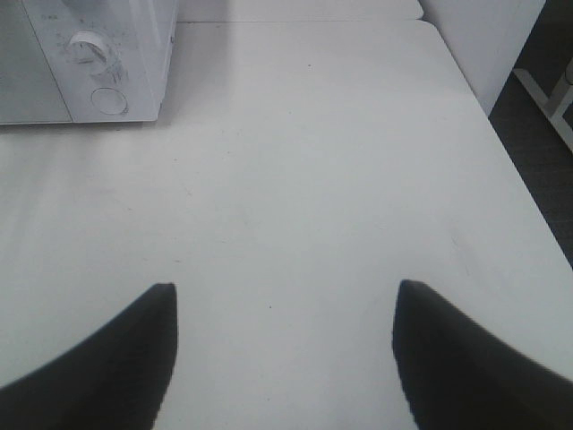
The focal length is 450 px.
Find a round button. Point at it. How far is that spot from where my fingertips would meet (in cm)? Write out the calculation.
Where the fingertips would meet: at (286, 314), depth ≈ 12.0 cm
Round button: at (110, 102), depth ≈ 48.4 cm
Ahead = object depth − fingertip depth = 48.4 − 12.0 = 36.4 cm
Right of the fingertips ≈ -18.9 cm
Down from the fingertips ≈ -13.4 cm
Total distance = √(ahead² + right² + down²) = √(36.4² + (-18.9)² + (-13.4)²) = 43.1 cm
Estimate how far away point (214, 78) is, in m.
0.591
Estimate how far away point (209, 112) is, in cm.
54.7
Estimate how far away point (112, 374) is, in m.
0.077
